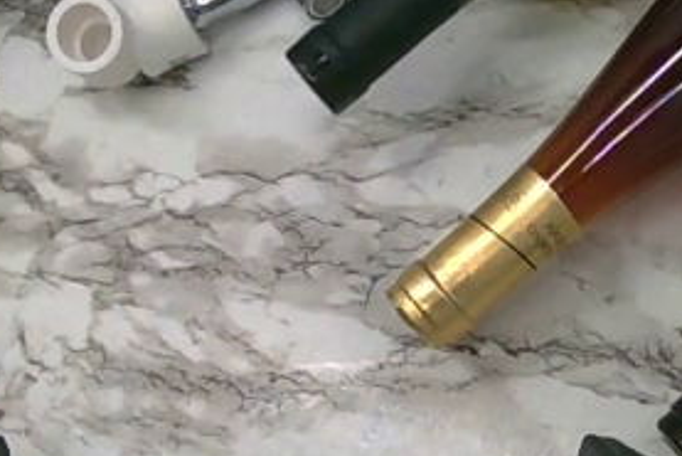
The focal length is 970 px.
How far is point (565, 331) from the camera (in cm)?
33.7
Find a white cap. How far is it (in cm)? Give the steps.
Location: (109, 40)
Endpoints: (52, 52), (185, 16)
Apparent span = √((185 - 52)² + (52 - 16)²) = 138 px
Real span ≈ 5.8 cm
Depth = focal length · real span / apparent span = 970 · 5.8 / 138 = 40.8 cm
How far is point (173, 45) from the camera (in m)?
0.415
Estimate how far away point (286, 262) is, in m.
0.390
